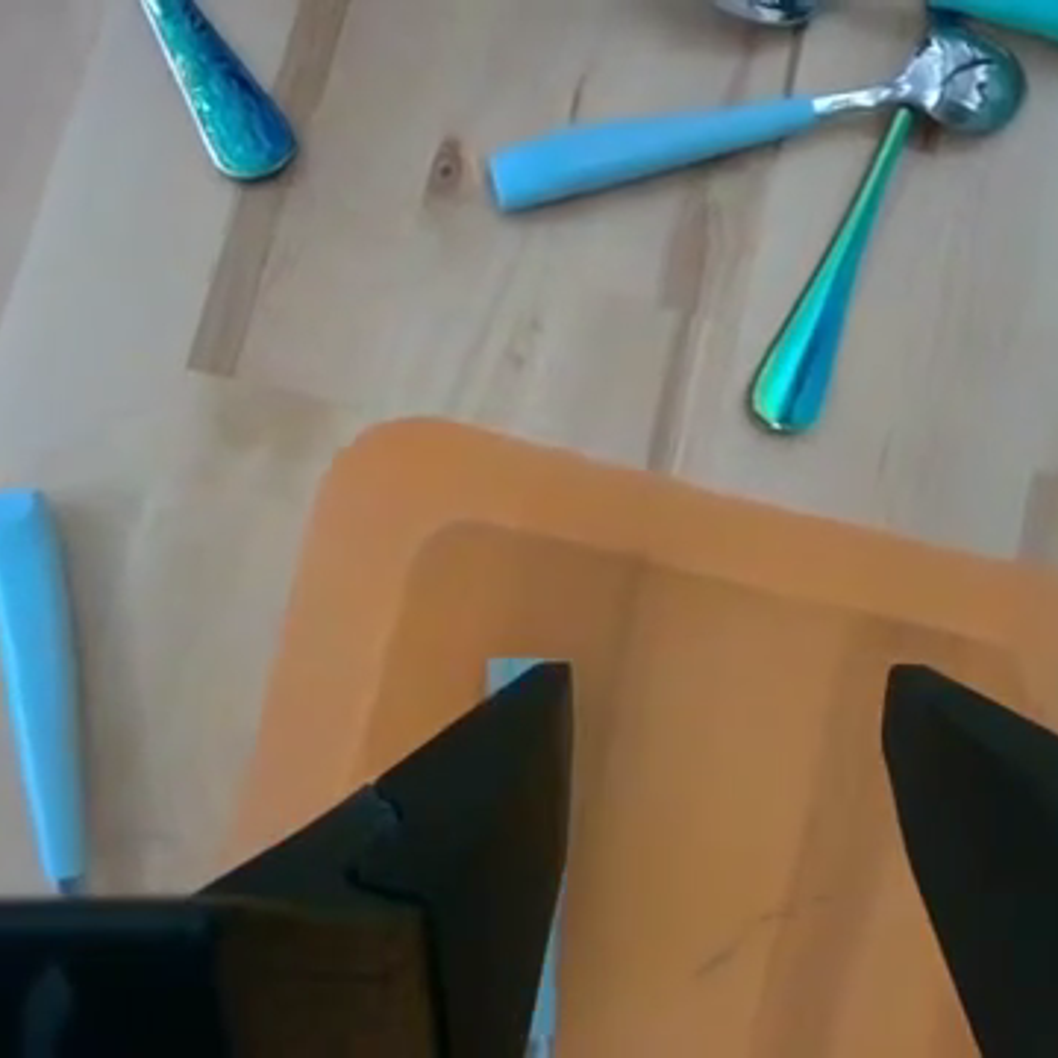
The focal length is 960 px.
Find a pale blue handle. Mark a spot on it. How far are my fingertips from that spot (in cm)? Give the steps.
Where the fingertips would meet: at (734, 704), depth ≈ 11.0 cm
Pale blue handle: at (601, 157), depth ≈ 24.2 cm
Forward = object depth − fingertip depth = 24.2 − 11.0 = 13.2 cm
Right of the fingertips ≈ -2.2 cm
Down from the fingertips ≈ -11.6 cm
Distance = √(forward² + right² + down²) = √(13.2² + (-2.2)² + (-11.6)²) = 17.7 cm
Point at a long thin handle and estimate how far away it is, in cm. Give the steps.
Location: (242, 127)
Edges: (184, 99), (247, 67)
Apparent span = √((247 − 184)² + (99 − 67)²) = 71 px
Actual span ≈ 1.8 cm
Distance = focal length × actual span / apparent span = 960 × 1.8 / 71 = 24.3 cm
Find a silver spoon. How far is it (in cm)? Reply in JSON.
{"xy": [962, 86], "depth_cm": 26.3}
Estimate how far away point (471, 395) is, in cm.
24.1
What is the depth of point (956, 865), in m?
0.087
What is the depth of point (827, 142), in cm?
26.1
